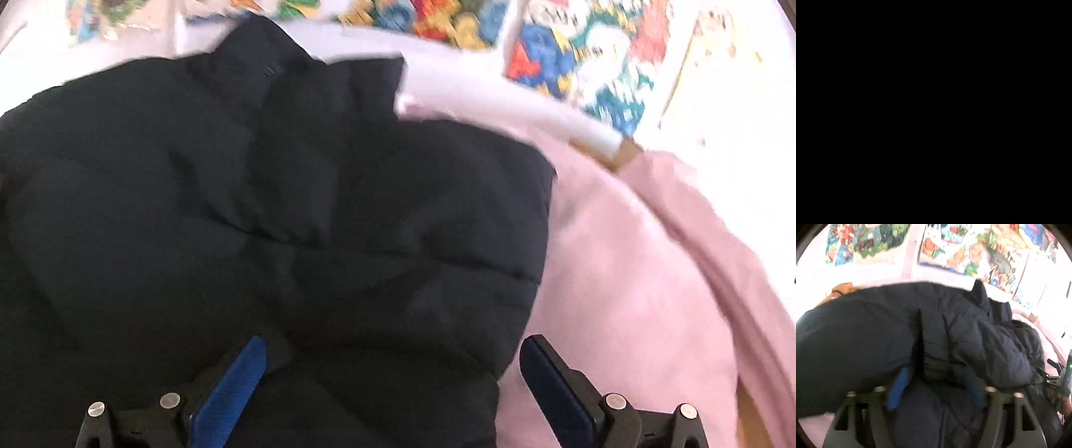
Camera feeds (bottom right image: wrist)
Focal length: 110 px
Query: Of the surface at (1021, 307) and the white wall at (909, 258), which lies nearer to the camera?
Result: The white wall at (909, 258)
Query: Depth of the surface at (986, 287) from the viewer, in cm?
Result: Approx. 42.7 cm
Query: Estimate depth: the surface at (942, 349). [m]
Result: Approx. 0.139 m
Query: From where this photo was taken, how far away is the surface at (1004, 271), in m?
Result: Approx. 0.357 m
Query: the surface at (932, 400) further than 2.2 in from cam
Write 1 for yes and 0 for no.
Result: 1
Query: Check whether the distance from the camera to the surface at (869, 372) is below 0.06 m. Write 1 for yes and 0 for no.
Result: 0
